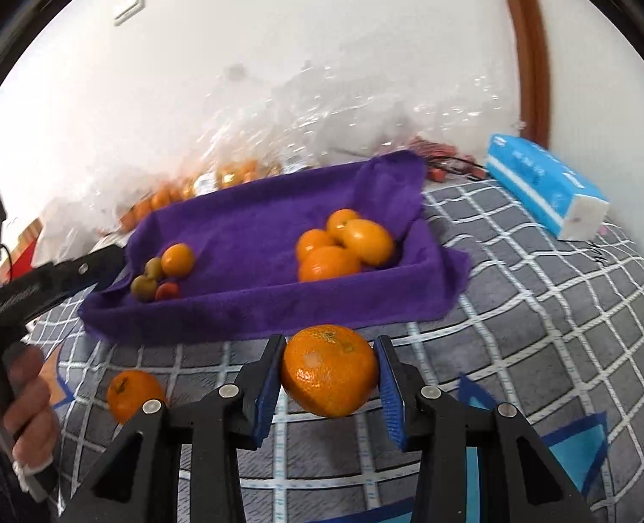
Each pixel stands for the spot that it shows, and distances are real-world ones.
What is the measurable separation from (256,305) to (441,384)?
0.118 m

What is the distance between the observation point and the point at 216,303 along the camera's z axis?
0.156 metres

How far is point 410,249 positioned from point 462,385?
101 millimetres

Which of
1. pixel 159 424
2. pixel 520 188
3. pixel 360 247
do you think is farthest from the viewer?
pixel 520 188

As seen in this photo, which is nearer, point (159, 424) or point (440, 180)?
point (159, 424)

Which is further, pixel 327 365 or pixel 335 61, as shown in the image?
pixel 335 61

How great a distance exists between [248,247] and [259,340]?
115 millimetres

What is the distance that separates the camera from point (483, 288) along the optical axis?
160 millimetres

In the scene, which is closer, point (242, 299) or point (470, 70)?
point (242, 299)

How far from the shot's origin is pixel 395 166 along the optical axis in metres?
0.310

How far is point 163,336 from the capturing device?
171 mm

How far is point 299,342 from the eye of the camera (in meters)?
0.103

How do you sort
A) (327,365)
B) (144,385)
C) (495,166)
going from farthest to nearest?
(495,166) > (144,385) > (327,365)

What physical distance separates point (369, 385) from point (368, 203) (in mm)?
205

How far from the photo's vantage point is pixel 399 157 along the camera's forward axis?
0.306 metres

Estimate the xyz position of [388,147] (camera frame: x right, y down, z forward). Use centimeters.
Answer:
(9.0, -15.7, 33.0)

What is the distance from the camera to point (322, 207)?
11.40 inches

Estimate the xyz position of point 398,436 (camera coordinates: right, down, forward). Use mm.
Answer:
(23, 52, 63)

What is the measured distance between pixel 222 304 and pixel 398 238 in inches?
5.41

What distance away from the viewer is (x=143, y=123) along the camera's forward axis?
0.410 meters

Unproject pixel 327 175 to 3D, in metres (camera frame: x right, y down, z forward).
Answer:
(0.006, -0.105, 0.309)

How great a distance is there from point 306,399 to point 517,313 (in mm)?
139

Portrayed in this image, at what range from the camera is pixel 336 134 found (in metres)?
0.330
